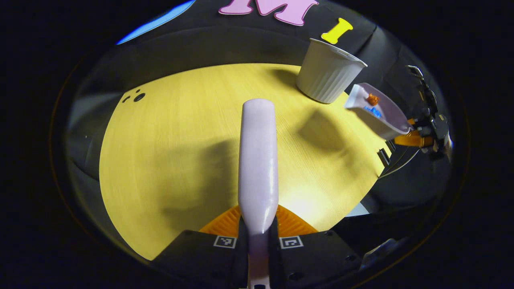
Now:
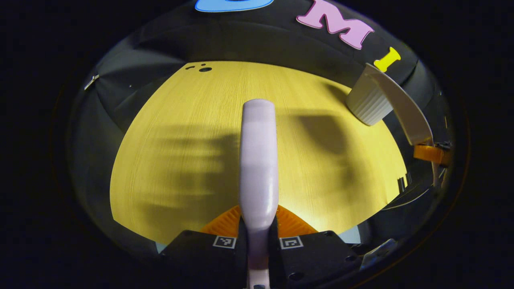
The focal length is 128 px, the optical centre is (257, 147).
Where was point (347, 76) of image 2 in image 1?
[293, 55]
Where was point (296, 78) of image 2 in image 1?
[234, 73]
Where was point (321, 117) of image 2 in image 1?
hidden
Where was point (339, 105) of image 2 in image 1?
[288, 91]
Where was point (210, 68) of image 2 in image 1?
[144, 93]
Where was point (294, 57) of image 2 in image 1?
[228, 51]
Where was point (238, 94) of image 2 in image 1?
[170, 115]
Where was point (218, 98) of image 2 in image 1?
[154, 131]
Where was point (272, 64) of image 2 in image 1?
[206, 66]
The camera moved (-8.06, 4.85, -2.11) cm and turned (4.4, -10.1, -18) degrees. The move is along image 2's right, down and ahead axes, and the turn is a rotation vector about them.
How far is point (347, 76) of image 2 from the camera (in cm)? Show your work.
In image 1: (293, 55)
Lens distortion: too large to triangulate
Depth by eye ≈ 46.9 cm
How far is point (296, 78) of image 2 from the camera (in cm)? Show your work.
In image 1: (234, 73)
Lens distortion: too large to triangulate
Depth by eye ≈ 44.2 cm
